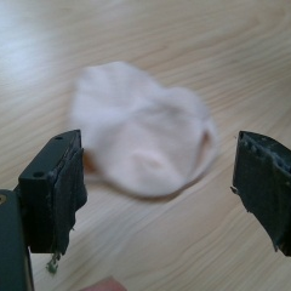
I'm curious how wide the pale peach sock @ [143, 130] is. [metres] Reply in plain English. Answer: Roughly 0.097m.
From where this photo was taken, how far away is the pale peach sock @ [143, 130] in metres? Reply in plain English. Answer: The depth is 0.165m.
